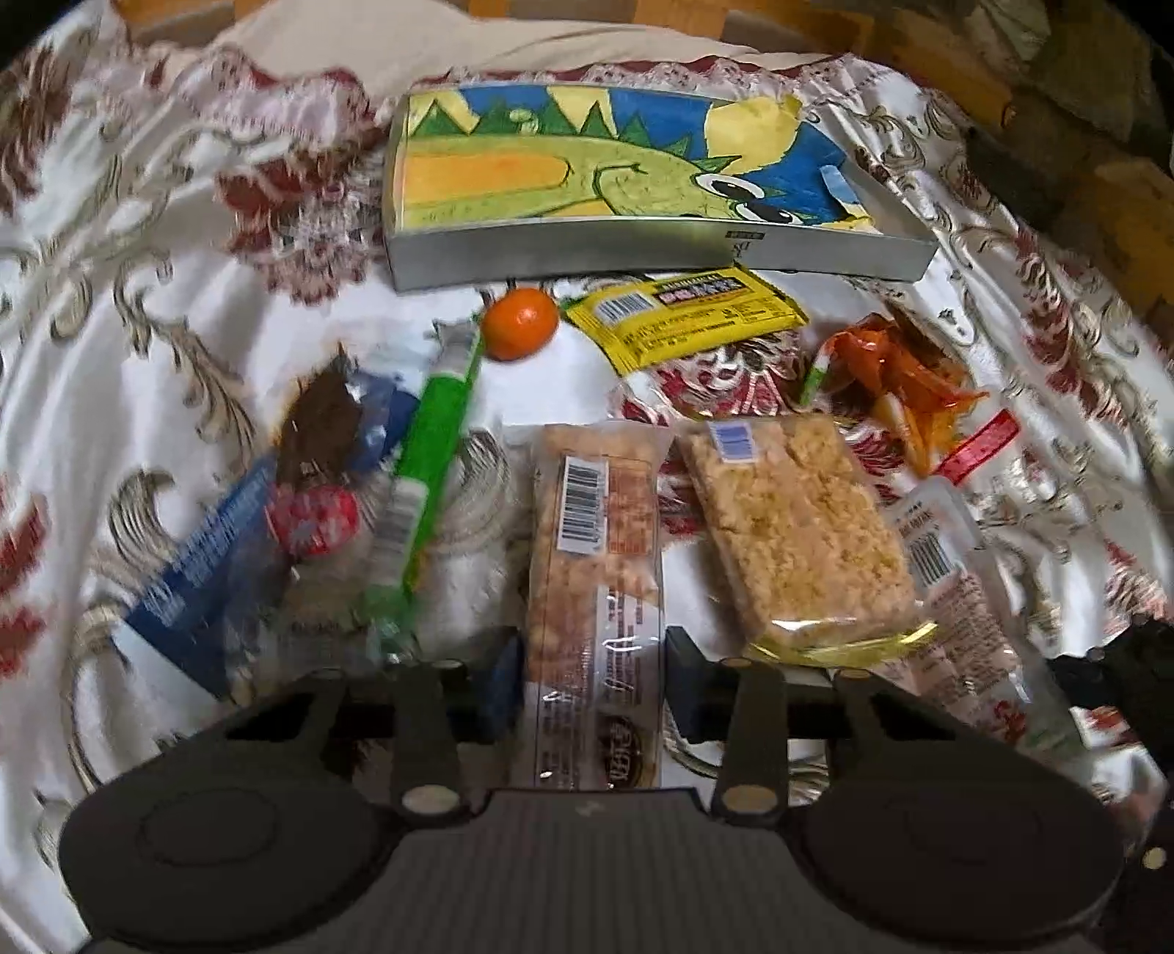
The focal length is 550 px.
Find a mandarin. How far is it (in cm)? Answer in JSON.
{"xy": [519, 323], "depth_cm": 21.0}
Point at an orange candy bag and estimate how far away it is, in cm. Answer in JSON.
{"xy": [888, 375], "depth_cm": 21.8}
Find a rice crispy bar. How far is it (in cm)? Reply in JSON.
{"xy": [797, 529], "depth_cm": 18.6}
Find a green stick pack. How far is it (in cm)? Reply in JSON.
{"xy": [434, 456], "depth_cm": 17.7}
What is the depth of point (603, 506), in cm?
15.5
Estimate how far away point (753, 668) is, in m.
0.10
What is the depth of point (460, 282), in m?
0.25
